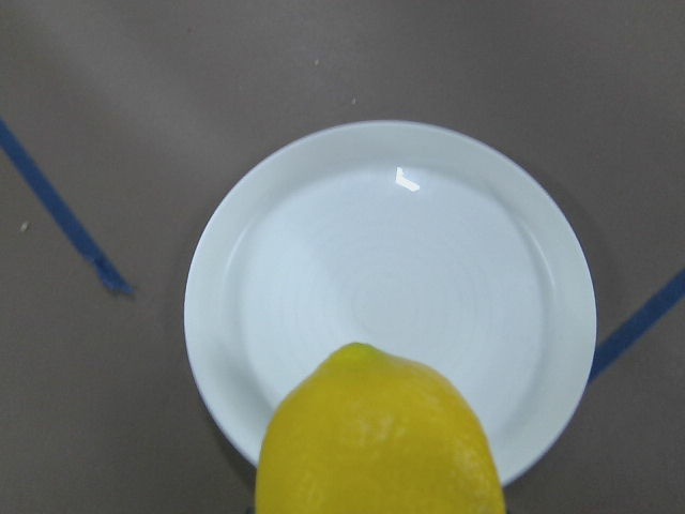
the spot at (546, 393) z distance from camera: 21 centimeters.
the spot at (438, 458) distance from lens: 14 centimeters.
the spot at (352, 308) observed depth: 23 centimeters.
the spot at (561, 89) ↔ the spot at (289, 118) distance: 15 centimeters.
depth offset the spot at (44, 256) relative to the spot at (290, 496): 11 centimeters.
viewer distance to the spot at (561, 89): 27 centimeters.
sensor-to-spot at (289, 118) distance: 27 centimeters.
